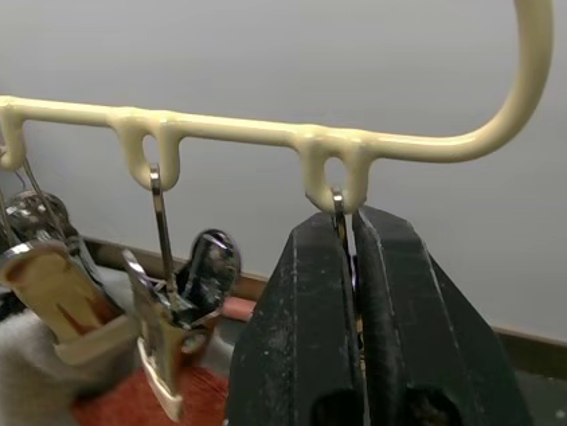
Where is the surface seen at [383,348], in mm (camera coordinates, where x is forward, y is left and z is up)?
(68, -13, -17)

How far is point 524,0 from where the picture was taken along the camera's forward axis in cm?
7.1

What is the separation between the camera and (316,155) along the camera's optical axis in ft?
0.316

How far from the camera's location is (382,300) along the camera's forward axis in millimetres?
73

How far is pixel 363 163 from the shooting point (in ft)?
0.310

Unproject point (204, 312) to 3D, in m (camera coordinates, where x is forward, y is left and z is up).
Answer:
(0.110, 0.016, -0.020)

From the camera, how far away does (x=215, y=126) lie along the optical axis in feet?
0.338

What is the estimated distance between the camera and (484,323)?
2.75 inches

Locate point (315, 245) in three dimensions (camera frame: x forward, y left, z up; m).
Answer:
(0.082, -0.005, -0.005)

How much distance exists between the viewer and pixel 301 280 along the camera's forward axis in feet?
0.245

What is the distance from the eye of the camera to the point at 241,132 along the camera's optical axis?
0.102 meters

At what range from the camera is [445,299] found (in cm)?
7.2
